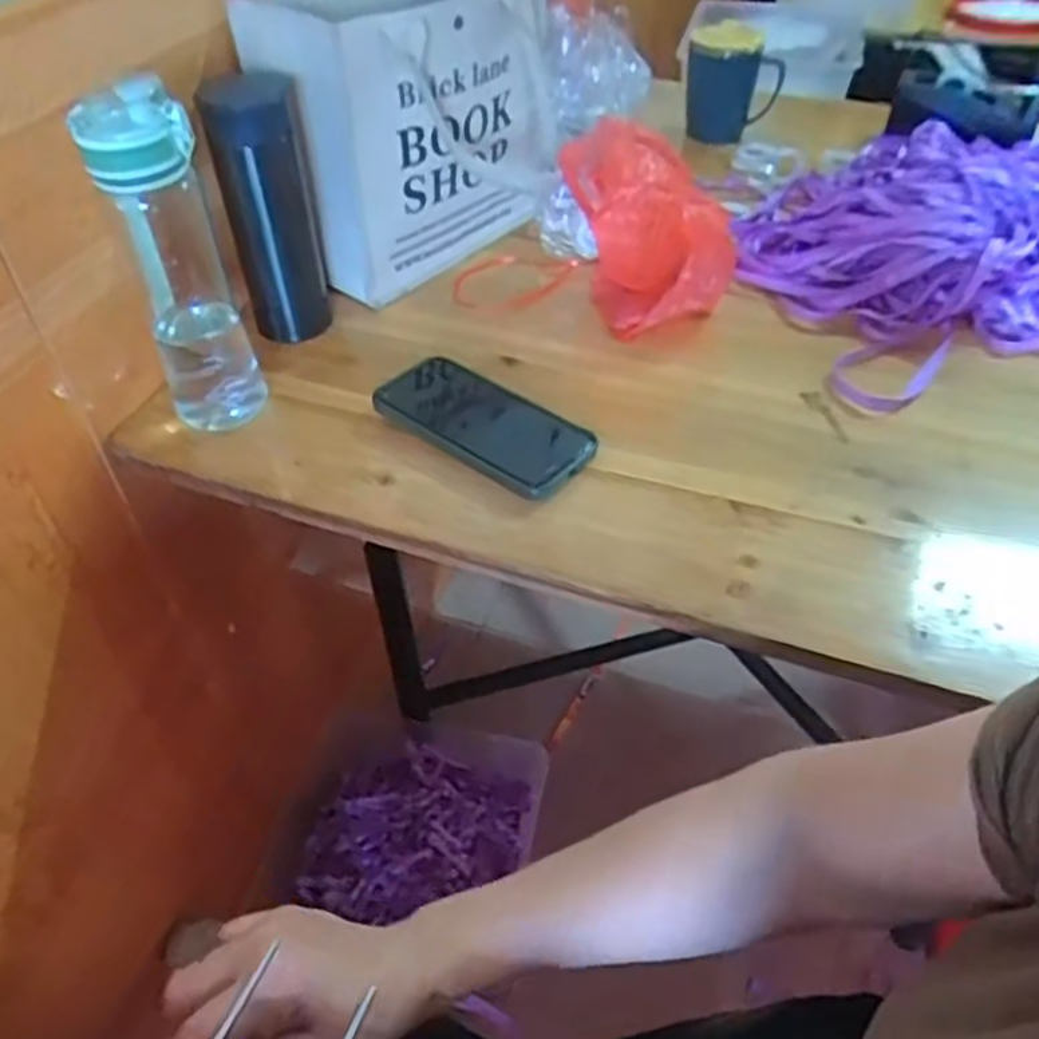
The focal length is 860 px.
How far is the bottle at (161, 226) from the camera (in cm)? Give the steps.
Opposite edges: (114, 85), (243, 424)
Real size ≈ 24.6 cm
Size in pixels = √((243 − 114)² + (424 − 85)²) = 363 px
Depth = focal length × real size ÷ size in pixels = 860 × 24.6 ÷ 363 = 58.3 cm
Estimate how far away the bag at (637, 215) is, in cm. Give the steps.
Opposite edges: (612, 118), (664, 325)
Real size ≈ 17.2 cm
Size in pixels = √((664 − 612)² + (325 − 118)²) = 213 px
Depth = focal length × real size ÷ size in pixels = 860 × 17.2 ÷ 213 = 69.4 cm
